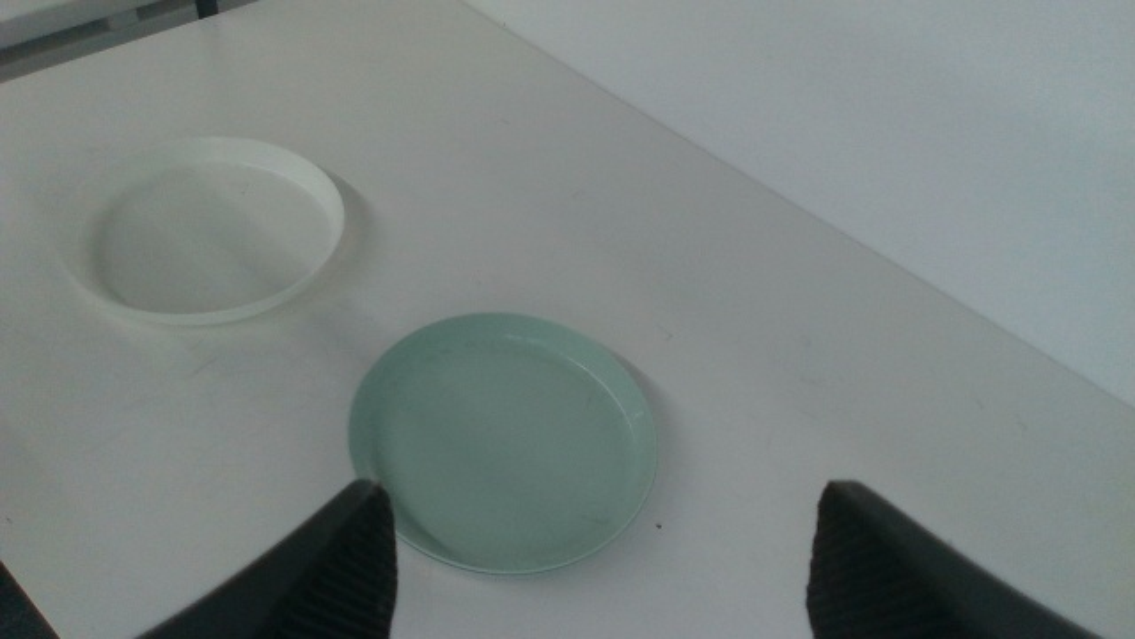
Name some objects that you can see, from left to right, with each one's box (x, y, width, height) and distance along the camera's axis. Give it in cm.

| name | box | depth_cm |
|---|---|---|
| white plate | [69, 138, 275, 187] | 59.1 |
| green plate | [349, 314, 307, 259] | 49.9 |

